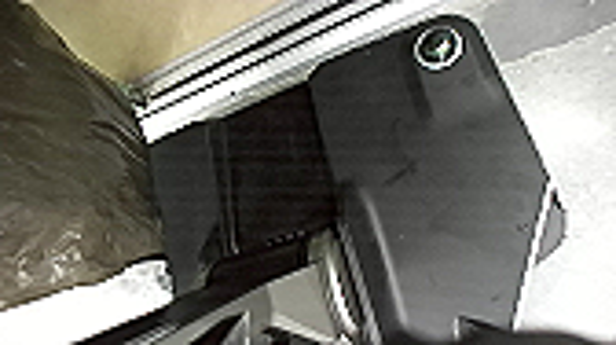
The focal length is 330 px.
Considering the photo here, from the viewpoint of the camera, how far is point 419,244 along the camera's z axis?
0.388 meters

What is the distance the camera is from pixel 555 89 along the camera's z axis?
619mm

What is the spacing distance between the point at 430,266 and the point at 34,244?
1.285ft

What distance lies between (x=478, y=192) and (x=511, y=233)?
5.4cm

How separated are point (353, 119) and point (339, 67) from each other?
8.7cm

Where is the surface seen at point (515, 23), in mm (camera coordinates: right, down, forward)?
(383, -275, 610)

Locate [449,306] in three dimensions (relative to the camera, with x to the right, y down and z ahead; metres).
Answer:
(0.156, 0.147, 0.364)

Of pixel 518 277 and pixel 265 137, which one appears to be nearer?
pixel 518 277

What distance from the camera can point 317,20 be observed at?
2.251 ft

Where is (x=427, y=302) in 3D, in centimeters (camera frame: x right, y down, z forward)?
(13.4, 14.6, 37.2)

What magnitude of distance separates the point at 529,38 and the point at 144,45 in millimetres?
827

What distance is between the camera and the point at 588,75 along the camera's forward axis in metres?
0.600

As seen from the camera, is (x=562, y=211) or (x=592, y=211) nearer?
(x=562, y=211)

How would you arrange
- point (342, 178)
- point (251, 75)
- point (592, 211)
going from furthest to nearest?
point (251, 75) → point (592, 211) → point (342, 178)

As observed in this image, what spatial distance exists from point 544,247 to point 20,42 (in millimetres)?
596

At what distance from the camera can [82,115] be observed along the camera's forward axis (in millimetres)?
357

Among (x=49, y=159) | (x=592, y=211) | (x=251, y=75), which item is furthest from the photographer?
(x=251, y=75)

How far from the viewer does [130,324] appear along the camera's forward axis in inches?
9.48

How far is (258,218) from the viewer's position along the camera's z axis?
20.11 inches

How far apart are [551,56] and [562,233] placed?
15.76 inches

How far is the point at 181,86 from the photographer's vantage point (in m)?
0.844

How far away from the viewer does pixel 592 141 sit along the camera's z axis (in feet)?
1.945
